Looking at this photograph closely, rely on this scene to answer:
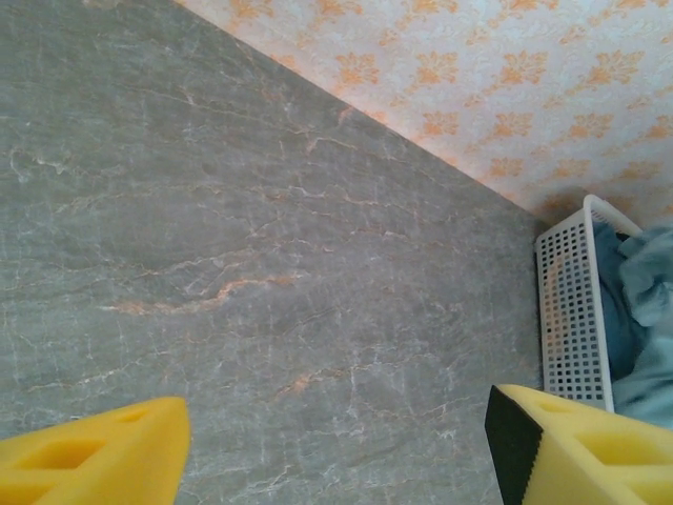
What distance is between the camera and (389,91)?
0.52 meters

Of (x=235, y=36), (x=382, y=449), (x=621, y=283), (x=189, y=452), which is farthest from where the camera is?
(x=621, y=283)

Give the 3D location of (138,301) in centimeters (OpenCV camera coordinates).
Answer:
(-15.5, 3.8, 33.0)

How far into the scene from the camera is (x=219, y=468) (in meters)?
0.33

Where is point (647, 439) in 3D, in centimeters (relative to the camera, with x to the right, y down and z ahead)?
(5.2, 3.0, 6.7)

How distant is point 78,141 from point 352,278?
287 mm

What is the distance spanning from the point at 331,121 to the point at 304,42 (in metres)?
0.09

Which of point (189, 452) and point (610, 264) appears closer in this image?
point (189, 452)

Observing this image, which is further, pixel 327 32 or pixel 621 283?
pixel 621 283

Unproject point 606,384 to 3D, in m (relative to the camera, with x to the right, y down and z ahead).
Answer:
(0.340, 0.162, 0.507)

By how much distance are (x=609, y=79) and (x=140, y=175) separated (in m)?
0.51

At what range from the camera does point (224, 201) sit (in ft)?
1.29

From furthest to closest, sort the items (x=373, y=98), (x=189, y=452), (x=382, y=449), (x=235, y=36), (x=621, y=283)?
(x=621, y=283), (x=373, y=98), (x=235, y=36), (x=382, y=449), (x=189, y=452)

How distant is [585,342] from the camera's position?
0.55 meters

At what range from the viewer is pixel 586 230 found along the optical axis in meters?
0.59

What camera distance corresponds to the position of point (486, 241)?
61.7cm

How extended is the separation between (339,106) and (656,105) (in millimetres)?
379

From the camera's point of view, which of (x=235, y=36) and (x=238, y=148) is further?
(x=235, y=36)

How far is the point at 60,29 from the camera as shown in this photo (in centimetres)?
34.8

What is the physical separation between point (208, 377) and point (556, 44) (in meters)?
0.48

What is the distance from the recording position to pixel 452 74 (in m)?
0.48

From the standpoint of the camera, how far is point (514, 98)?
1.659 feet

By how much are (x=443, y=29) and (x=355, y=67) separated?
107 millimetres
